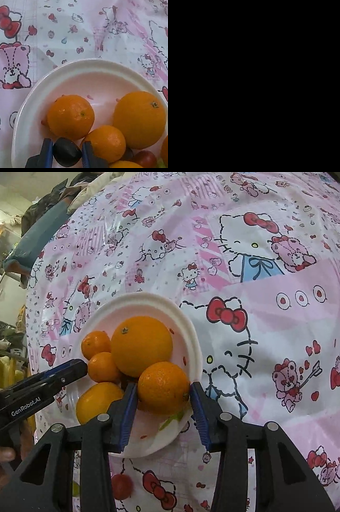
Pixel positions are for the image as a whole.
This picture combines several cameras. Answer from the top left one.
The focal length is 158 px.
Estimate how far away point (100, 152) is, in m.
0.127
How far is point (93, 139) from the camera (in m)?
0.131
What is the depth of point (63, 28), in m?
0.181
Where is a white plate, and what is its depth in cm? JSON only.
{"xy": [29, 105], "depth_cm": 13.7}
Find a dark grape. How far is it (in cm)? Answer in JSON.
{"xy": [67, 152], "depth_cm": 11.0}
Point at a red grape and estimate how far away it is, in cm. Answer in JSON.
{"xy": [145, 159], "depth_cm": 15.0}
